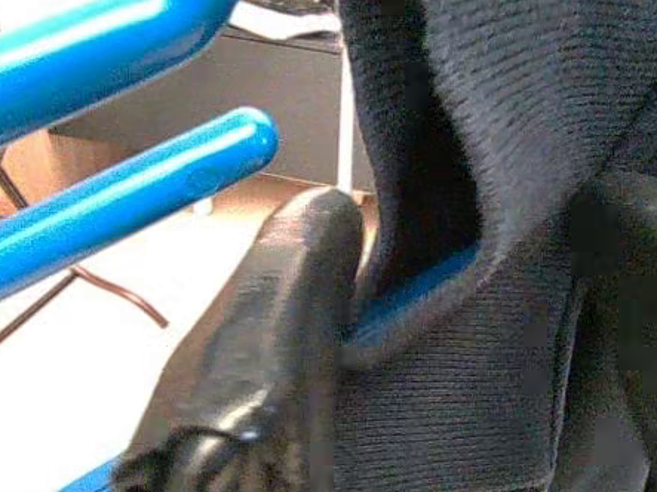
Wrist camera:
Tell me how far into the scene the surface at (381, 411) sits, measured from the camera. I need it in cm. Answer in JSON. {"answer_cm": 9.6}
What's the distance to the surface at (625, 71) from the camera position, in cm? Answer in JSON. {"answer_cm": 8.4}
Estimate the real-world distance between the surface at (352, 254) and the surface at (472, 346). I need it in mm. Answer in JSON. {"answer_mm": 26}
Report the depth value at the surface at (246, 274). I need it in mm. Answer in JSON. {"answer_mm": 73}
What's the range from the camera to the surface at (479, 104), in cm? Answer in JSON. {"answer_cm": 7.1}
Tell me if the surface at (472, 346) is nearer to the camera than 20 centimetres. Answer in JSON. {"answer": true}
